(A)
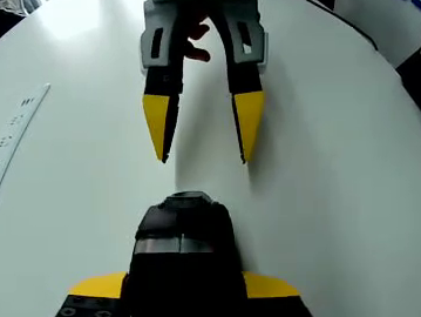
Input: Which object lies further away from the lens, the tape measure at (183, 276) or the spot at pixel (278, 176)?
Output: The spot at pixel (278, 176)
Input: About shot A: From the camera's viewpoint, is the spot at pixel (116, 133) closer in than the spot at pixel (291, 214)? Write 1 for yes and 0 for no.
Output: 0
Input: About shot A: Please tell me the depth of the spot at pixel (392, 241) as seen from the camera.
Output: About 15.6 cm
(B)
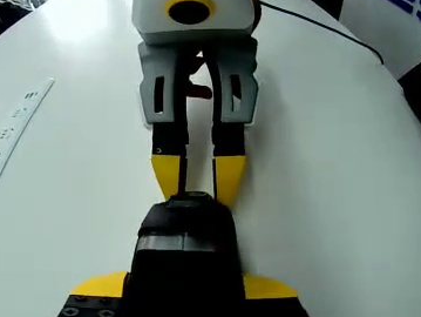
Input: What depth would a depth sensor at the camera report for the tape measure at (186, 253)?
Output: About 8.3 cm
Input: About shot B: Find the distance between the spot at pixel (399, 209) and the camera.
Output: About 18.0 cm
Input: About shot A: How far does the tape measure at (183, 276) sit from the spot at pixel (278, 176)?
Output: About 14.2 cm
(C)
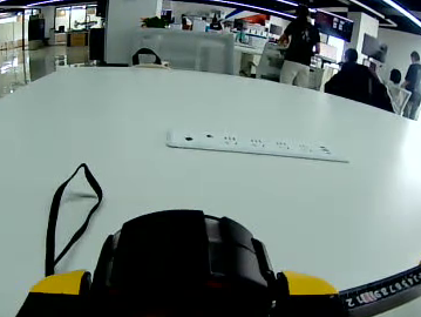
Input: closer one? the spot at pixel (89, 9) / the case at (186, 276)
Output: The case at (186, 276)
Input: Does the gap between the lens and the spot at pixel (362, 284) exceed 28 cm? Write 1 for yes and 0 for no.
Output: 0
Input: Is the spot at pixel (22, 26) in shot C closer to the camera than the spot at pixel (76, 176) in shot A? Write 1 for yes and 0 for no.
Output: 0
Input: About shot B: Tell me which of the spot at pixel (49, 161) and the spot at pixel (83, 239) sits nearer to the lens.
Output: The spot at pixel (83, 239)
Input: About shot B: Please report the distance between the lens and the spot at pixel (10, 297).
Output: About 13.0 cm
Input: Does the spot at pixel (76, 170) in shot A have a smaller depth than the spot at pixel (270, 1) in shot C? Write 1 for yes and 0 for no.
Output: 1
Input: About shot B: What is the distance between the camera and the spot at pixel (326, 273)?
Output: About 15.3 cm
